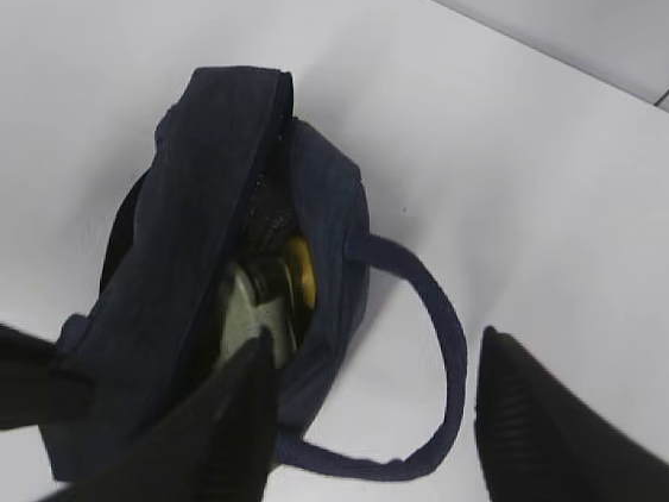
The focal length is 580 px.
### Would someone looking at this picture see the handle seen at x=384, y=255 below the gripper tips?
no

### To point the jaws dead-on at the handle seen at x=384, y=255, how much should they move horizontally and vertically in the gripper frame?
6 mm to the right; 39 mm down

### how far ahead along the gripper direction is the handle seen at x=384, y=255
about 144 mm

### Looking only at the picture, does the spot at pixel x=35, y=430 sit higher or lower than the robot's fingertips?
lower

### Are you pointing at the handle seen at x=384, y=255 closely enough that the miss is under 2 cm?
no

